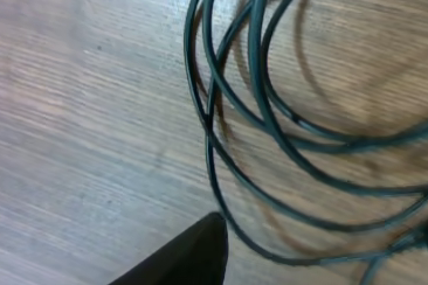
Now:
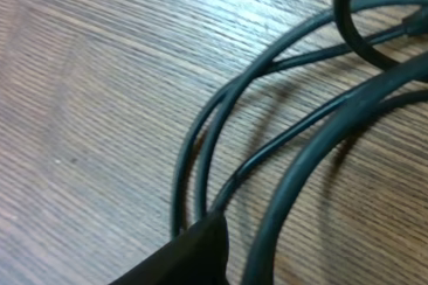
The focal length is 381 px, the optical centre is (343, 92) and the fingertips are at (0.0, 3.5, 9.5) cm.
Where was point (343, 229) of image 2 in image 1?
[313, 52]
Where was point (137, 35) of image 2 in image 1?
out of view
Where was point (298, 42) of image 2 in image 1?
out of view
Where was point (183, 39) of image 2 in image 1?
out of view
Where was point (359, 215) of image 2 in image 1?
[323, 40]
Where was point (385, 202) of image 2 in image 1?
[339, 27]
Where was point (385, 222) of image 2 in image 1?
[341, 41]
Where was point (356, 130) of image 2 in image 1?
out of view
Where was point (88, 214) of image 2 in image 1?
[120, 86]
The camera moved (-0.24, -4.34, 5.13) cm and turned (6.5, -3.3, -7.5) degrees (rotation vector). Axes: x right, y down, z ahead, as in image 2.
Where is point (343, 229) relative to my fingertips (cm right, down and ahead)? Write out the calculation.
Same point in image 1: (313, 52)
Lens distortion: small
Corrected for the turn = (313, 52) rotated by (-6.5, 3.3, 7.5) degrees = (338, 93)
Parallax in y = 93 - 229 = -136 px
Pixels from centre = 93 - 92 = 1 px
Depth = (focal length * move down - pixels from centre * move ahead) / parallax = (381 * (-4.34) - 1 * 5.13) / (-136) = (-1653.54 - 5.13) / (-136) = -1658.67 / (-136) = 12.2 cm
Right of the camera = (x - centre x) * depth / focal length = (343 - 343) * 12.2 / 381 = 0.0 cm
Down from the camera = (y - centre y) * depth / focal length = (229 - 92) * 12.2 / 381 = 4.4 cm
From the fingertips = (right, down, depth) - fingertips = (0.0, 4.4, 12.2) - (0.0, 3.5, 9.5) = (0.0, 0.9, 2.7) cm
Between the fingers? no
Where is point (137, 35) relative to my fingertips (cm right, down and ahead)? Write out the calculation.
Same point in image 1: out of view, so can't triangulate
Depth by eye ~ 14.7 cm
Right of the camera = (x - centre x) * depth / focal length = (137 - 343) * 14.7 / 381 = -7.9 cm
Down from the camera = (y - centre y) * depth / focal length = (35 - 92) * 14.7 / 381 = -2.2 cm
From the fingertips = (right, down, depth) - fingertips = (-7.9, -2.2, 14.7) - (0.0, 3.5, 9.5) = (-7.9, -5.7, 5.2) cm
Between the fingers? no
